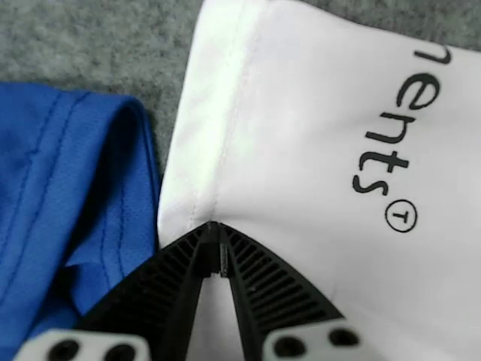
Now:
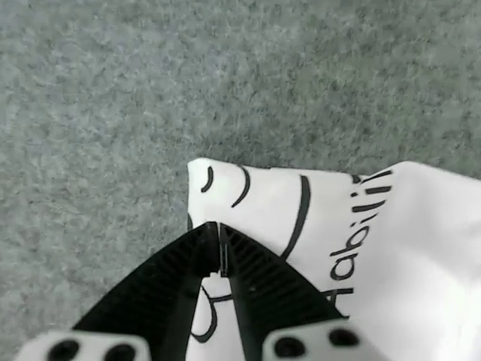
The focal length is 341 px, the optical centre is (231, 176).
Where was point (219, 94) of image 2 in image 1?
out of view
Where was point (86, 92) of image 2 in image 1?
out of view
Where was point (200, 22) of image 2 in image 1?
out of view
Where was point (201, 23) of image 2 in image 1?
out of view
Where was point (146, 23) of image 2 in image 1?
out of view
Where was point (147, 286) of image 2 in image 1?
on the gripper
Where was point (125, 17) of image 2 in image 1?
out of view
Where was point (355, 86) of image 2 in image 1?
out of view
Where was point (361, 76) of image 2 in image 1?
out of view
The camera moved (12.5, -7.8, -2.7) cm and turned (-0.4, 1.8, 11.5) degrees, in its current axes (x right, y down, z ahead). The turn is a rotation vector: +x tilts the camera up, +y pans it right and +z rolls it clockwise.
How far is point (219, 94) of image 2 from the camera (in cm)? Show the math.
Match in image 1: out of view, so can't triangulate
Depth by eye: about 14.6 cm
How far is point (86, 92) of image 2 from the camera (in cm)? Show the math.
Match in image 1: out of view, so can't triangulate
Depth by eye: about 14.0 cm
